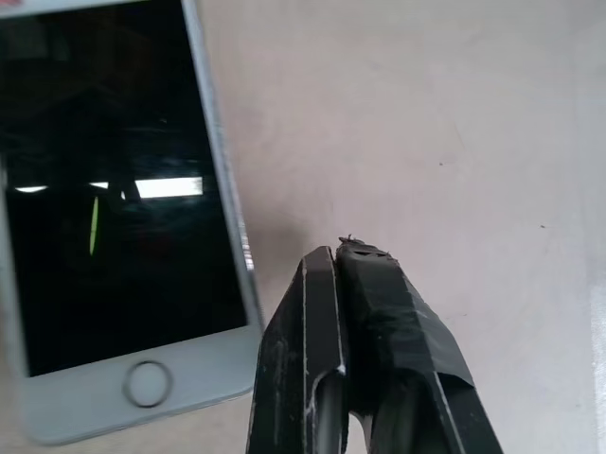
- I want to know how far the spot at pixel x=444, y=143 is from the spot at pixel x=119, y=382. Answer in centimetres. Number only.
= 11.7
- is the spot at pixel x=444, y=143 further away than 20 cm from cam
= no
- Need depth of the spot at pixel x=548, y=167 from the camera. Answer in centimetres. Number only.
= 13.1
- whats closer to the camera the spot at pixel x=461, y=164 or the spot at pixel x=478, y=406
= spot at pixel x=478, y=406
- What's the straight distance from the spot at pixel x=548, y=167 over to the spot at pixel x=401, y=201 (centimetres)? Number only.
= 5.9
